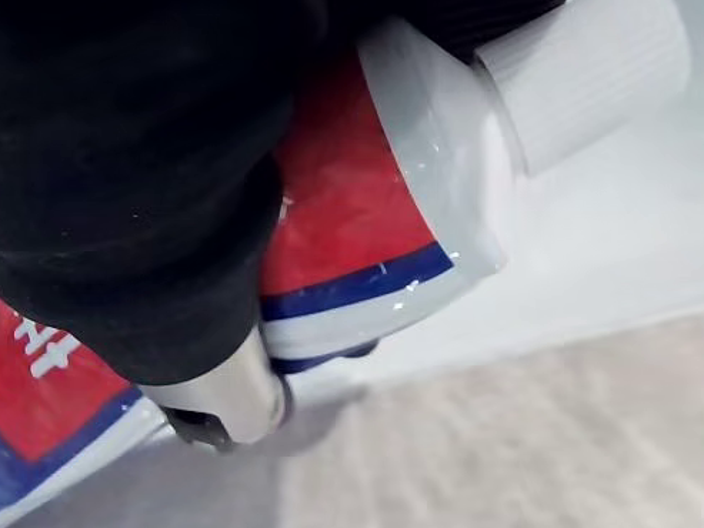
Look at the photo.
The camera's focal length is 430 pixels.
Operator: What's the distance to the white ribbed cap @ x=603, y=59 from the camera position? Answer in centimetres.
Robot: 6.3 centimeters
Operator: Would the white ribbed cap @ x=603, y=59 go between two walls 4.6 centimeters apart?
Robot: Yep
